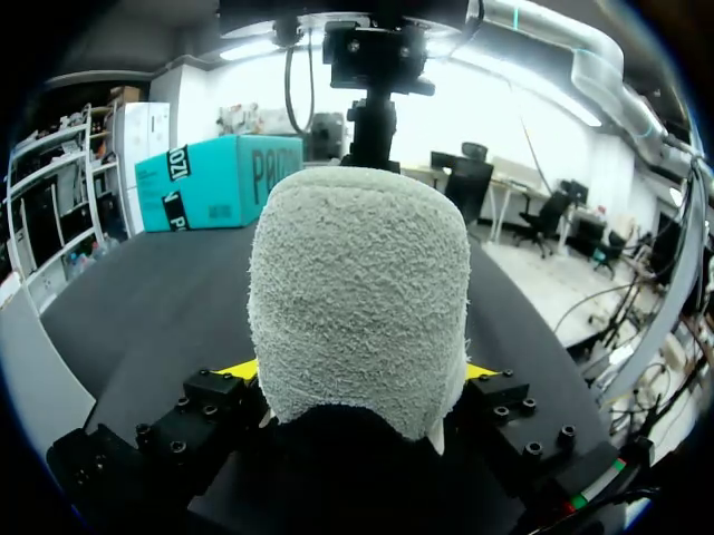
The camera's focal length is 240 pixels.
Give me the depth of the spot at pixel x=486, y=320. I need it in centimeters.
18.4 cm
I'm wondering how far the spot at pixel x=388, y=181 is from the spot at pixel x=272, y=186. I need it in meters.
0.471 m
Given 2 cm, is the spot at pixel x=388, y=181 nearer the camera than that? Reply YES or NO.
NO
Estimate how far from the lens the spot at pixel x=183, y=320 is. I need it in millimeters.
158 mm
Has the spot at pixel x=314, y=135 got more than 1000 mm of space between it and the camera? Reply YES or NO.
YES
